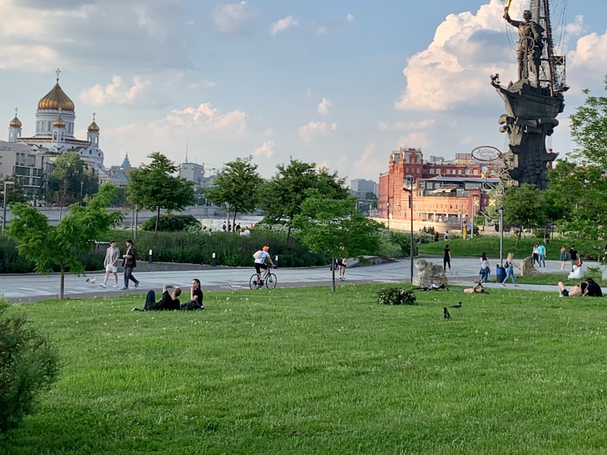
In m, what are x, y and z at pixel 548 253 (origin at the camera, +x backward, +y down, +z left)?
(-53.52, 1.83, -17.04)

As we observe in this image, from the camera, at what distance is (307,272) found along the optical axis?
1468 inches

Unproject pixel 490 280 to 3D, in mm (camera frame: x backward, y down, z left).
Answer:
(-34231, 2342, -8323)

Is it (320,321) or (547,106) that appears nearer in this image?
(320,321)

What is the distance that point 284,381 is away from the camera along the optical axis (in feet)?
32.5

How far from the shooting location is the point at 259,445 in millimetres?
7317

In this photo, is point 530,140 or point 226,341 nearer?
point 226,341

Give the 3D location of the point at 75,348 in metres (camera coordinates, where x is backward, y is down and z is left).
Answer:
(-12.33, 1.95, 3.66)

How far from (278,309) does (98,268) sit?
18136 mm

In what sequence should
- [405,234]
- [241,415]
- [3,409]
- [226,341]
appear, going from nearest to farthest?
[3,409]
[241,415]
[226,341]
[405,234]

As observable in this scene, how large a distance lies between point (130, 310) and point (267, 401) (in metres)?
10.2

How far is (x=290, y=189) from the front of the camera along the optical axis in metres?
47.5

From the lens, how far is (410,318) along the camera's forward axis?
1666 centimetres

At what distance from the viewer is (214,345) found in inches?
493

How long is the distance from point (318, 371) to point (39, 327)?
673cm

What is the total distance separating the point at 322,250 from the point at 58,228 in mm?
8373

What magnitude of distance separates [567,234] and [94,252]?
73.6ft

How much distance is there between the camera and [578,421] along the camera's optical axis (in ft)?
26.7

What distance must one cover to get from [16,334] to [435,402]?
4630mm

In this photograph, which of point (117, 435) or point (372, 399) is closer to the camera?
point (117, 435)

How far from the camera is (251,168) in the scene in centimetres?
5232

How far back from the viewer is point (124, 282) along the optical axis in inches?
1096

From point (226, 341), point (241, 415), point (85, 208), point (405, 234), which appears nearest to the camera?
point (241, 415)
